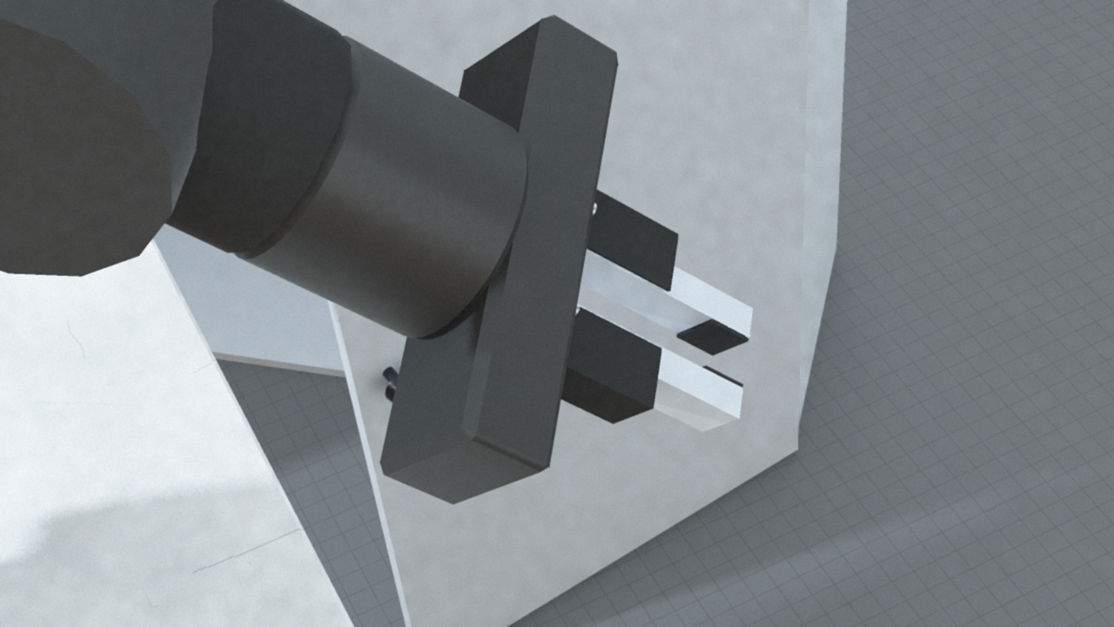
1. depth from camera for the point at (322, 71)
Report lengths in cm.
51.1
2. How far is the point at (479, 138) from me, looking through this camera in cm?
54.0
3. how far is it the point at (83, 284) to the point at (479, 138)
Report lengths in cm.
53.4
